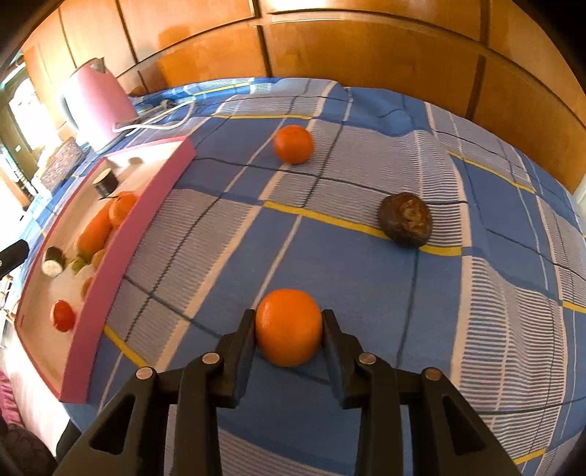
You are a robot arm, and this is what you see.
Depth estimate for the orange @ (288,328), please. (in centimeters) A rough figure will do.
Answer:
10 centimeters
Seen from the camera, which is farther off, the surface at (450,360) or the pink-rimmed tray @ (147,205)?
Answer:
the pink-rimmed tray @ (147,205)
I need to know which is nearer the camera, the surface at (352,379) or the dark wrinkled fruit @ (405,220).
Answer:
the surface at (352,379)
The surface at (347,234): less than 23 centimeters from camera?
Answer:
yes
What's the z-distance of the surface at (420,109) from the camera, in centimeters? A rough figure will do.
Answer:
24 centimeters
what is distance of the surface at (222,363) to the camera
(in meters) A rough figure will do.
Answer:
0.08 meters
